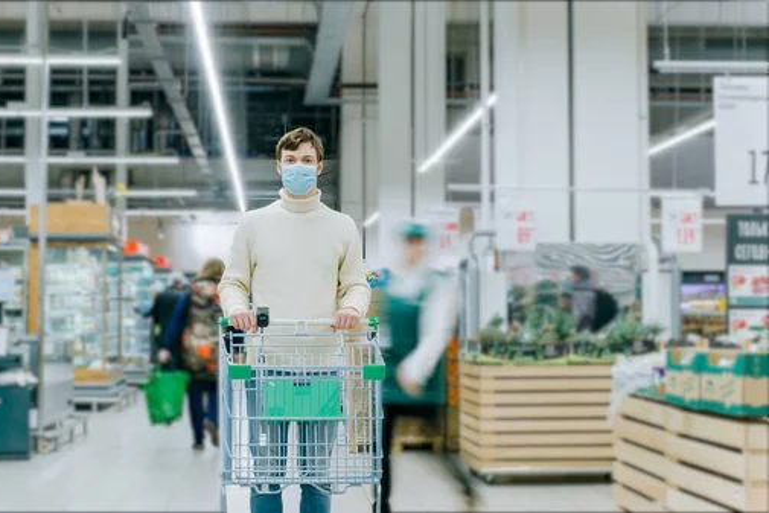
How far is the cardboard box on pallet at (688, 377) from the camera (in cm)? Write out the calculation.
Edge pixels: (678, 349), (678, 404)
True size ≈ 29.1 cm
Apparent size = 404 - 349 = 55 px
Focal length ≈ 1060 px
Distance from the camera = focal length * true size / apparent size = 1060 * 29.1 / 55 = 560.8 cm
